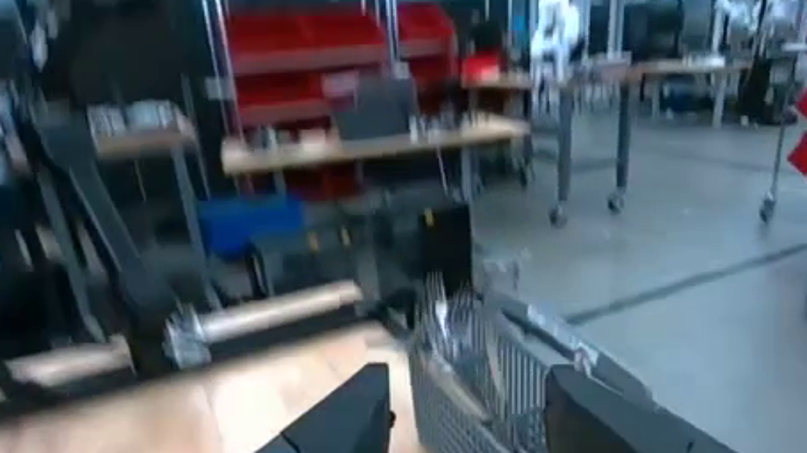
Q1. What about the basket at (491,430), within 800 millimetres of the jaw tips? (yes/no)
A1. yes

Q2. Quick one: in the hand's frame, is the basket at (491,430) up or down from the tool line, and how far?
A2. 246 millimetres down

